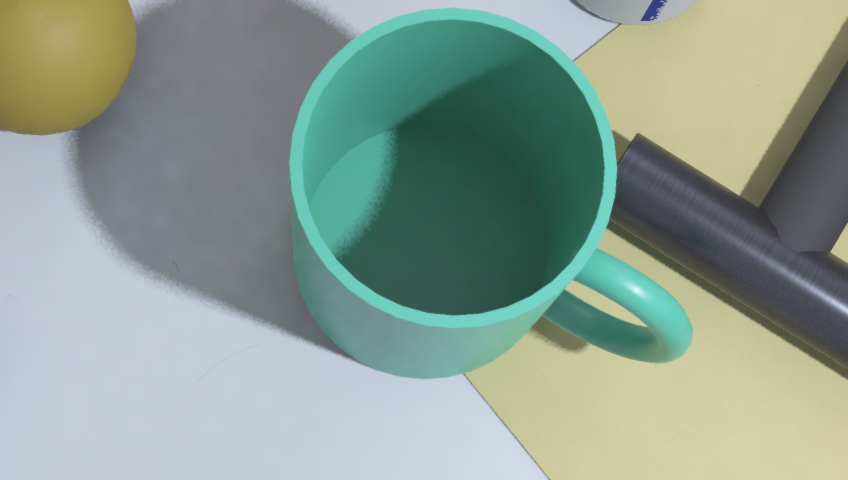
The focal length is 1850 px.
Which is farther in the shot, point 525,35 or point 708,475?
point 708,475

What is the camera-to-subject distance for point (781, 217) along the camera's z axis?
21.28 inches

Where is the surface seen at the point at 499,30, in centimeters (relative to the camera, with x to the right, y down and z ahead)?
(1.9, -5.2, 45.7)

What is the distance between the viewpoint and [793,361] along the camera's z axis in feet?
1.828

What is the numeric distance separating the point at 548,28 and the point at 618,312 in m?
0.091

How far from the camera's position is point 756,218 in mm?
539

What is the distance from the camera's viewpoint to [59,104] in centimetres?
51.6

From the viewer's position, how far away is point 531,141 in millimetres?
525

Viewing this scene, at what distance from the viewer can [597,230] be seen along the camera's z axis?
0.447 metres

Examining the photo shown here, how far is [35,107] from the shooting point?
0.515 m

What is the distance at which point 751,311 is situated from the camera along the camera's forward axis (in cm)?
55.9

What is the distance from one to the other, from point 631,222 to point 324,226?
9.1 centimetres

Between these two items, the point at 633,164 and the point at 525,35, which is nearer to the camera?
the point at 525,35

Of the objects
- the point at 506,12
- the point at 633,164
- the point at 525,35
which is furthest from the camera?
the point at 506,12

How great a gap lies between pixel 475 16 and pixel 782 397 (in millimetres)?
172

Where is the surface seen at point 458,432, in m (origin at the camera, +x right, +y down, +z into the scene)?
(0.010, 0.057, 0.548)

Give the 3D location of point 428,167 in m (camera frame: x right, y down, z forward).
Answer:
(0.001, -0.022, 0.557)

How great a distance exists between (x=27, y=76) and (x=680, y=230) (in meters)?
0.191

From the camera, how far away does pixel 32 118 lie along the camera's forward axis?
1.701ft

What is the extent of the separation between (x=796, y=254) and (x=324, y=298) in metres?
0.143

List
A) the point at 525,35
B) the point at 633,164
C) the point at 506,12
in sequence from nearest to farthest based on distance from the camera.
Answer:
the point at 525,35, the point at 633,164, the point at 506,12

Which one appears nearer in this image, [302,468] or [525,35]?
[525,35]
